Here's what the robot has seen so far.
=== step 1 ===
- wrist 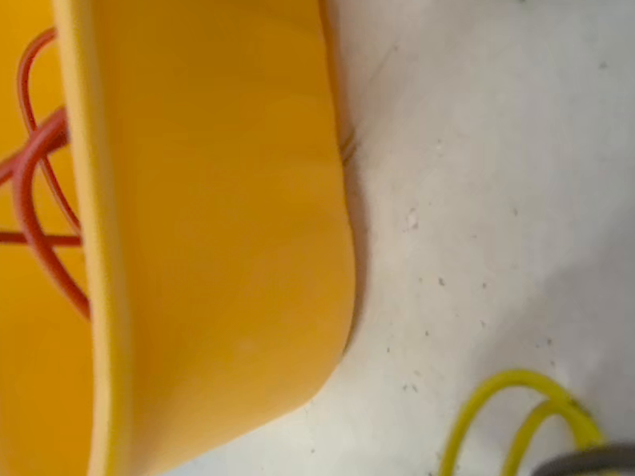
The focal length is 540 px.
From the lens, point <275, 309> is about 12.0 centimetres away.
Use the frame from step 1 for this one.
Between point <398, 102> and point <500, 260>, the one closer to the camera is point <500, 260>.
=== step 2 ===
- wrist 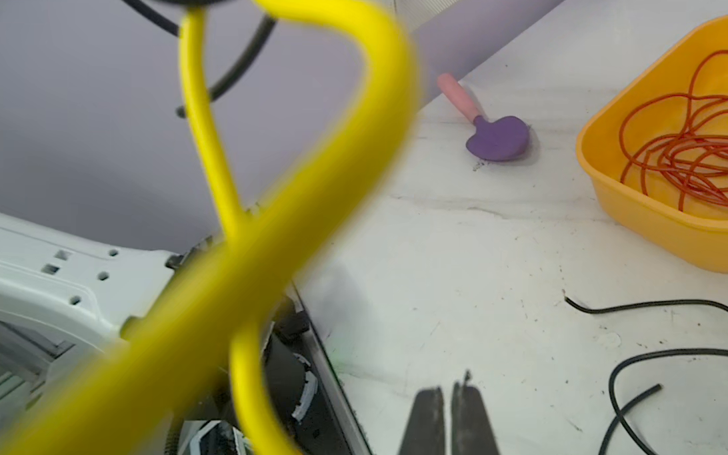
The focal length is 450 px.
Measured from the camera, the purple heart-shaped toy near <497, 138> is 50.4 centimetres away.
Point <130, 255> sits 34.3 centimetres from the camera.
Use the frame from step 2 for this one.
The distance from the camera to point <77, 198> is 58.8 centimetres.
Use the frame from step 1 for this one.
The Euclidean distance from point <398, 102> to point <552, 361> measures 6.7 centimetres.
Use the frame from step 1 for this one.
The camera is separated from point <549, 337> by 9.9 centimetres.
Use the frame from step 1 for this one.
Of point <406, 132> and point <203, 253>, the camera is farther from point <406, 132>.
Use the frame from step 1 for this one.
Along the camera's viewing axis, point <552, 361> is 9.9 centimetres out.
